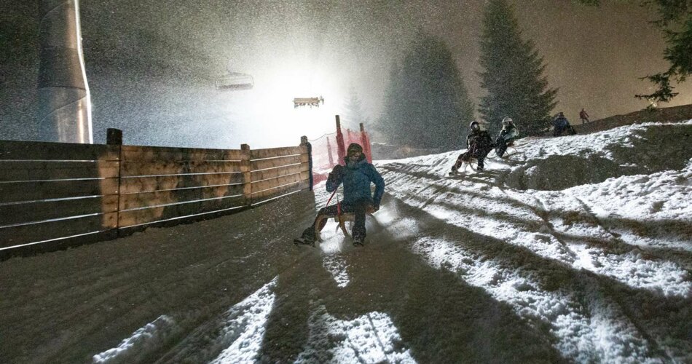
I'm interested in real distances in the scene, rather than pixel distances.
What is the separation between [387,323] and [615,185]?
432 cm

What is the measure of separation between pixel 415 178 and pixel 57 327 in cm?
860

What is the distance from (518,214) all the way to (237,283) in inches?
147

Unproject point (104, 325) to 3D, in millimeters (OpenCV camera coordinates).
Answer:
(-1960, 1168, 2117)

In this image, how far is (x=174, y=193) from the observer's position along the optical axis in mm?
5145

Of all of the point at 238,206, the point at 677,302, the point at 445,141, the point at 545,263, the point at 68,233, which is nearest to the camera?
the point at 677,302

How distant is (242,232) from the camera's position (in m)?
4.93

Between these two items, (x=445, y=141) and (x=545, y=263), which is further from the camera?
(x=445, y=141)

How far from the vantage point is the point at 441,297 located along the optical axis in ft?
6.68

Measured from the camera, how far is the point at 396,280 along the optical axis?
2.43 metres

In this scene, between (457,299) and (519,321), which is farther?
(457,299)

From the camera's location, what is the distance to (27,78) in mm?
11602

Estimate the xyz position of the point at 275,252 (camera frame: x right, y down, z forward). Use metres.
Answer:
(-1.02, 1.02, 3.79)

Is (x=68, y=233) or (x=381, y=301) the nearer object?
(x=381, y=301)

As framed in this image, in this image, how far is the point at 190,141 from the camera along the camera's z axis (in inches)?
1975

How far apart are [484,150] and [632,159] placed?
130 inches

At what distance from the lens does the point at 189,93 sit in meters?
30.0

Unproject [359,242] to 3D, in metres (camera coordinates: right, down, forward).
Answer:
(0.18, 0.82, 3.50)

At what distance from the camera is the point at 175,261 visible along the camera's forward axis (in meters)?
3.51

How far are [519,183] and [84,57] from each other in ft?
79.9

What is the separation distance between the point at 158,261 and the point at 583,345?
14.2 ft

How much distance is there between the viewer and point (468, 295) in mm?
1985

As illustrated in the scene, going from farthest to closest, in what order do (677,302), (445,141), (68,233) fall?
(445,141) → (68,233) → (677,302)
